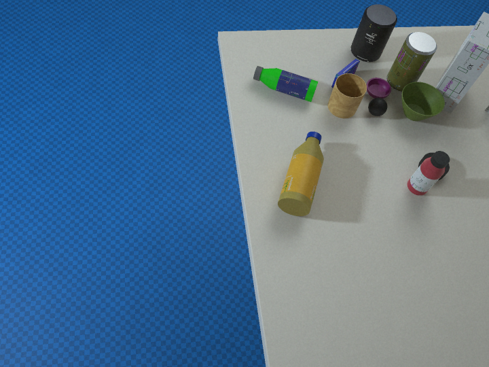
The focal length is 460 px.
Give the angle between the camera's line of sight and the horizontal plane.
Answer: approx. 60 deg
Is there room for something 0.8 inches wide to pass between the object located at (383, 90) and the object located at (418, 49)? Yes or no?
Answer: no
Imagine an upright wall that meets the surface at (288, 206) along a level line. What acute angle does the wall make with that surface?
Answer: approx. 0 deg
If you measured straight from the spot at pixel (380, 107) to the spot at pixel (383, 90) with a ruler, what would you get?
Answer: approx. 3.4 inches
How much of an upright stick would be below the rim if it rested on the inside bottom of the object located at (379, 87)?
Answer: approx. 0.5 inches
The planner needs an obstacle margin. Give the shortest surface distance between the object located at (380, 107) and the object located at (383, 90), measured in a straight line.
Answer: approx. 0.5 inches
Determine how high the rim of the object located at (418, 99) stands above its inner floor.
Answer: approx. 1.8 inches
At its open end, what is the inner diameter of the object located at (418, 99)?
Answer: approx. 3.5 inches
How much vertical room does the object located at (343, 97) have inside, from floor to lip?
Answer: approx. 2.6 inches
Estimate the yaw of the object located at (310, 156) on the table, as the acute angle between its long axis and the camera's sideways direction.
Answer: approx. 73 deg
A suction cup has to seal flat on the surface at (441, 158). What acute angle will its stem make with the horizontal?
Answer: approx. 90 deg
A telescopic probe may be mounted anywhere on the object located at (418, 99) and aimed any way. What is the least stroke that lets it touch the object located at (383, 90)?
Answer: approx. 1.2 inches
